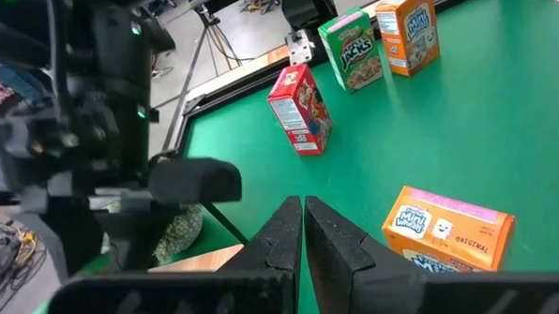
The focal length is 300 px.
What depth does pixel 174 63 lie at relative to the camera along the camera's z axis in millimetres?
3891

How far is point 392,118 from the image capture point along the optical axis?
1.507 feet

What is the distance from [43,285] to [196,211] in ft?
7.519

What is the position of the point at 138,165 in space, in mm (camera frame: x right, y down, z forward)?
(-96, 6, 204)

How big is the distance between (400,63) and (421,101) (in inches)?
3.24

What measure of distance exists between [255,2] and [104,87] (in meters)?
3.991

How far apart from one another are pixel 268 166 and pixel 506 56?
390 millimetres

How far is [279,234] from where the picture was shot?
0.074 meters

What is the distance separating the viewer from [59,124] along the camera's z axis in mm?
149

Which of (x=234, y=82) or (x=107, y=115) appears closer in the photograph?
(x=107, y=115)

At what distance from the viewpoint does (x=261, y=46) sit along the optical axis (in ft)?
10.047

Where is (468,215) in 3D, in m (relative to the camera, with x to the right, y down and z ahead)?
(0.124, 0.038, 0.199)

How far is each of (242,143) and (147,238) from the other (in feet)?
1.279

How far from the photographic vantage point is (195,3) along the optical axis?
1.029m

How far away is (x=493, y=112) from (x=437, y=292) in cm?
44.4

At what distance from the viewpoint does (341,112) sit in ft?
1.703

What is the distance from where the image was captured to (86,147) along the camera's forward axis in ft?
0.550

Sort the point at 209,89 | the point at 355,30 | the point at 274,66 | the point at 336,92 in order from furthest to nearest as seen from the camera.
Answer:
the point at 209,89 → the point at 274,66 → the point at 336,92 → the point at 355,30

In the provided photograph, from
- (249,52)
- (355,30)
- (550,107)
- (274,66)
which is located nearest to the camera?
(550,107)

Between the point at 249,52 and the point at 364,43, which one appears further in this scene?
the point at 249,52

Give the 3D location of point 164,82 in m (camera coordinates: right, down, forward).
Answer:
(-1.369, -0.895, 3.583)

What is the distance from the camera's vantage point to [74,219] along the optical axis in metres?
0.207

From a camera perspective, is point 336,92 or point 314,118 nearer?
point 314,118
